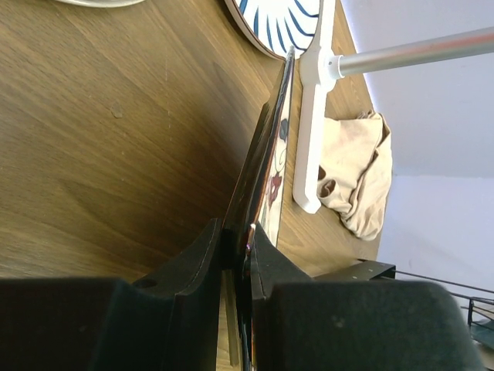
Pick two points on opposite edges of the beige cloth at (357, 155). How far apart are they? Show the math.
Real size ≈ 21.6 cm
Edges: (349, 228), (362, 113)
Size in pixels = √((362 − 349)² + (228 − 113)²) = 116 px
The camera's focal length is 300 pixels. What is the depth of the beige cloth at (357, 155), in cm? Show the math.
Distance from the camera = focal length × real size / size in pixels = 300 × 21.6 / 116 = 55.9 cm
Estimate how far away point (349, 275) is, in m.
0.485
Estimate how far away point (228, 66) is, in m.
0.275
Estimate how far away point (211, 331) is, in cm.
9.6
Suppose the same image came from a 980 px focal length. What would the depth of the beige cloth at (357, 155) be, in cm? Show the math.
Distance from the camera = focal length × real size / size in pixels = 980 × 21.6 / 116 = 182.5 cm
